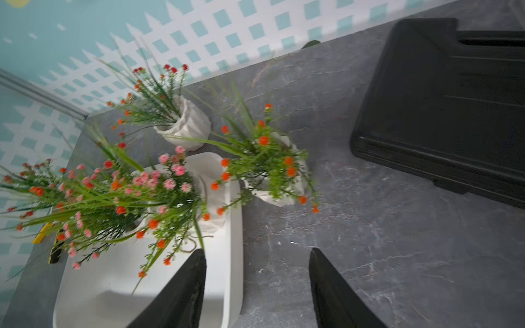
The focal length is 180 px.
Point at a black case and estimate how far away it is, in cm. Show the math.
Pixel: (440, 123)
Opposite edges: (435, 184), (470, 31)
Span in pixels = √((470 − 435)² + (184 − 31)²) = 157 px
Physical span ≈ 18.1 cm
Distance from the camera = focal length × physical span ÷ span in pixels = 180 × 18.1 ÷ 157 = 20.8 cm
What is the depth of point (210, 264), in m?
0.308
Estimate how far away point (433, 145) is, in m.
0.194
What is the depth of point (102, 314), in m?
0.342
